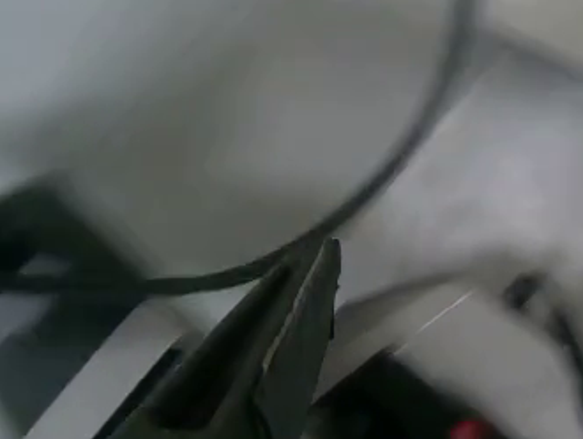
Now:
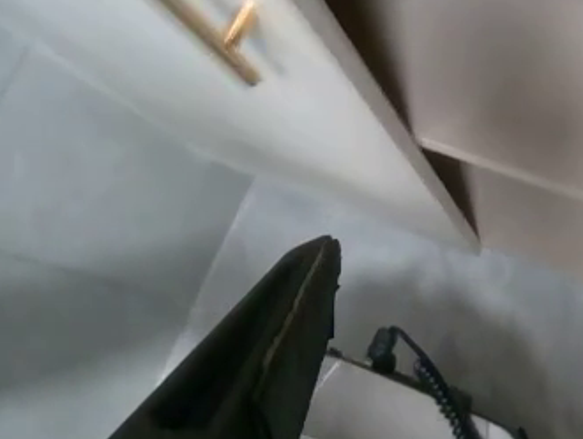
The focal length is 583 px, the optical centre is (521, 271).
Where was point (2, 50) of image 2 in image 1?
out of view
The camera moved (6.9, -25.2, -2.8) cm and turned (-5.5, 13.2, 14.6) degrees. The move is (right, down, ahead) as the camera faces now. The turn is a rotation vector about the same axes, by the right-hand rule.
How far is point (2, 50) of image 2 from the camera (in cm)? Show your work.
Same point in image 1: out of view, so can't triangulate
Estimated depth ≈ 53.6 cm
